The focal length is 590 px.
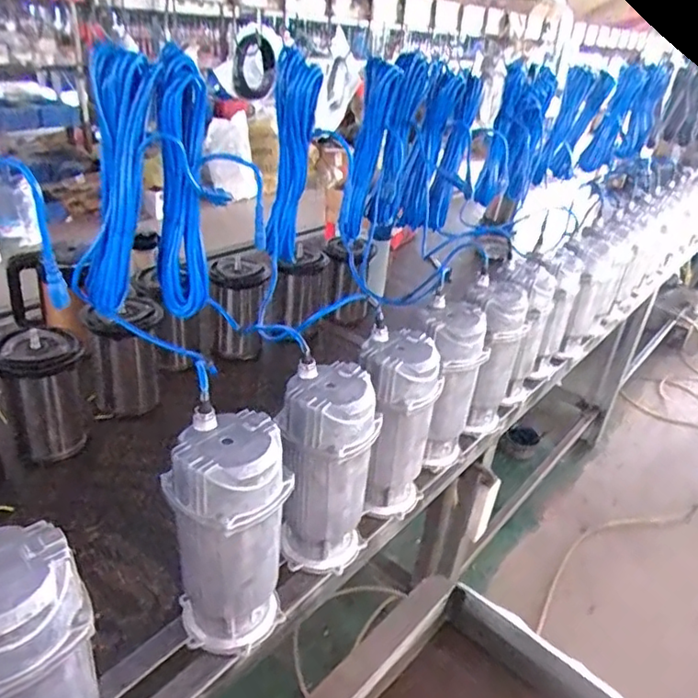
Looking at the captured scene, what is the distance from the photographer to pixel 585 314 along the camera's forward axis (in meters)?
1.51

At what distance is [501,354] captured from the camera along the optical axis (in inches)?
44.16

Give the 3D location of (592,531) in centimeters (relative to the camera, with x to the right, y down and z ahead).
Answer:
(90.2, 67.4, 218.5)

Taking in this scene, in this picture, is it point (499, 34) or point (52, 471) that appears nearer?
point (52, 471)

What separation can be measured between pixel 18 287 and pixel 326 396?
100.9cm

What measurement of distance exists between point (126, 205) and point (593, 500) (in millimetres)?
2126

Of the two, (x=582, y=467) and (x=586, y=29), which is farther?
(x=582, y=467)

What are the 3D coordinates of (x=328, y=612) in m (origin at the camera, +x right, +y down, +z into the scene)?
(-0.056, 0.719, 1.614)

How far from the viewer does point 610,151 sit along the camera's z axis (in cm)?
236.3

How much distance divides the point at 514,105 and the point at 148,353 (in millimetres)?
1119

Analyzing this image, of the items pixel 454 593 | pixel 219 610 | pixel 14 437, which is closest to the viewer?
pixel 219 610

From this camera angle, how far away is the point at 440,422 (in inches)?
41.83

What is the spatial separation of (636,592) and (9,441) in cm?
192.0

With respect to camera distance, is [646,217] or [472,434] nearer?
[472,434]

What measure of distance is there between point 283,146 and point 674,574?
1975 mm

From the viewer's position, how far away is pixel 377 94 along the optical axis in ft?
3.81

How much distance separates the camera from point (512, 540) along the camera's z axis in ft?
6.73

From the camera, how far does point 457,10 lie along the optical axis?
1.33 meters

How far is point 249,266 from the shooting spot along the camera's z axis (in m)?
1.35

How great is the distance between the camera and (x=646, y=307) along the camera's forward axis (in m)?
2.32

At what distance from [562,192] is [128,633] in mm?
2156

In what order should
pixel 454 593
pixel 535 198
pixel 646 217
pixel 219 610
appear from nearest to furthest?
1. pixel 219 610
2. pixel 454 593
3. pixel 646 217
4. pixel 535 198

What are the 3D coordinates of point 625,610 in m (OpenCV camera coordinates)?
(0.888, 0.838, 1.895)
